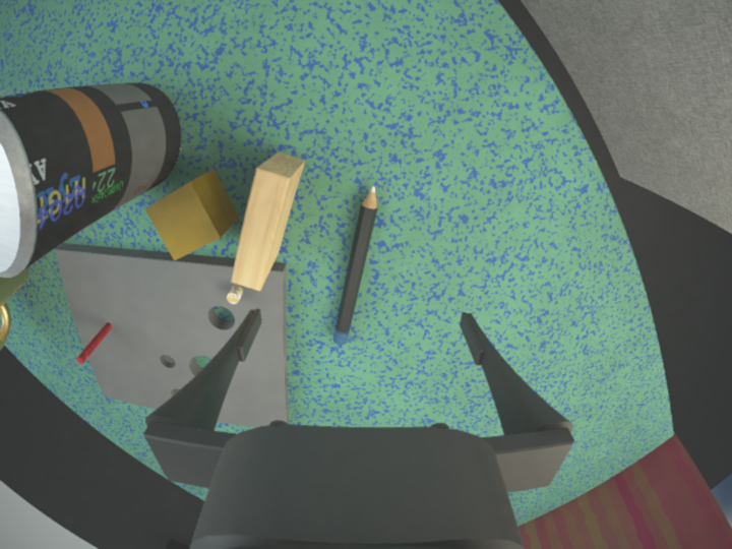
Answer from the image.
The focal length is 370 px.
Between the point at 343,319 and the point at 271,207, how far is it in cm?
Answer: roughly 9.7cm
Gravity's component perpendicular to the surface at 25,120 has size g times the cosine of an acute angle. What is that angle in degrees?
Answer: roughly 90°
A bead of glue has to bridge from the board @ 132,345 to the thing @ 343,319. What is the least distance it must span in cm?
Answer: roughly 3.2cm
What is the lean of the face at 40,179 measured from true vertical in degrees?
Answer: roughly 0°
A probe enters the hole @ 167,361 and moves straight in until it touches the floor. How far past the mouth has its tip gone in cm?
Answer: roughly 0.6cm
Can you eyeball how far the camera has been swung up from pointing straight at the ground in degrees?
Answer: roughly 27°
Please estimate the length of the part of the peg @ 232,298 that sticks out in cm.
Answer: roughly 0.9cm
